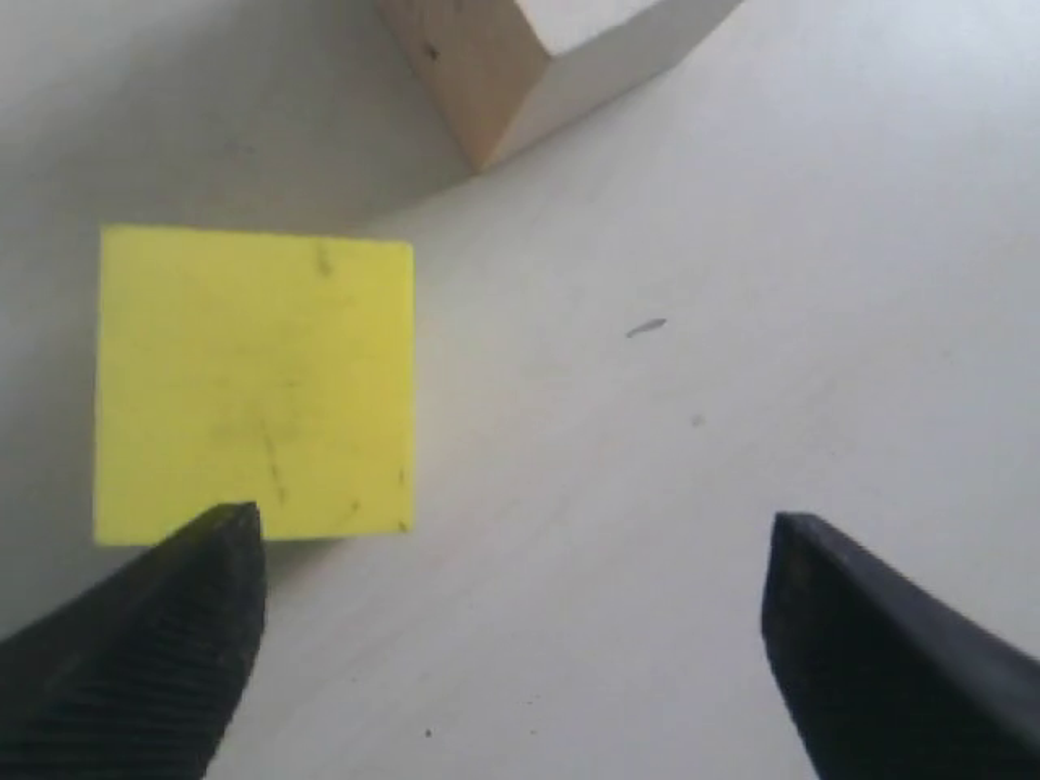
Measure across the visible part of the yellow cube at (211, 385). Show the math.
True size: about 6.0 cm
Edge pixels: (97, 384), (412, 387)
Size in pixels = sqrt((412 - 97)^2 + (387 - 384)^2) = 315 px
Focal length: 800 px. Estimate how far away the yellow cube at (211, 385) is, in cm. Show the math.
Distance = focal length * true size / size in pixels = 800 * 6.0 / 315 = 15.2 cm
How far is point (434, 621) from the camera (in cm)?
22.5
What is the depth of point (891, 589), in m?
0.094
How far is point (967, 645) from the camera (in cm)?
8.2
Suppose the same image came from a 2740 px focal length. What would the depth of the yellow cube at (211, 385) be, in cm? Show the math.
Distance = focal length * true size / size in pixels = 2740 * 6.0 / 315 = 52.2 cm
